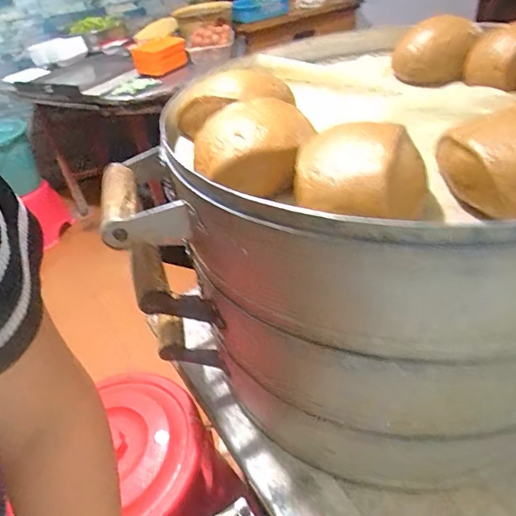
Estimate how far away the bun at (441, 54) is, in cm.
52.1
